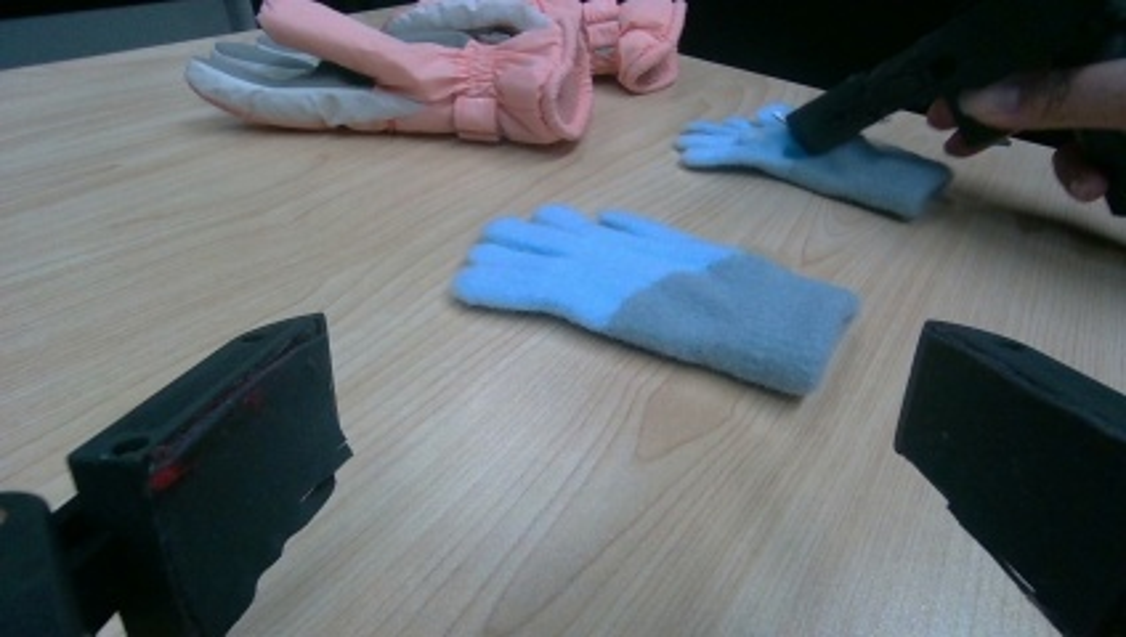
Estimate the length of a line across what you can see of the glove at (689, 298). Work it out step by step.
Real size ≈ 13.0 cm
Edge pixels: (483, 240), (838, 340)
Size in the image = √((838 − 483)² + (340 − 240)²) = 369 px
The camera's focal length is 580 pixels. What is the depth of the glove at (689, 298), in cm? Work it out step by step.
Distance from the camera = focal length × real size / size in the image = 580 × 13.0 / 369 = 20.4 cm
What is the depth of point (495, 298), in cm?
19.9
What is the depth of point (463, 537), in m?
0.136
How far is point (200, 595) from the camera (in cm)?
6.1
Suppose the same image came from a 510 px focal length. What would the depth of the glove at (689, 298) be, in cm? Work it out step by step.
Distance from the camera = focal length × real size / size in the image = 510 × 13.0 / 369 = 18.0 cm
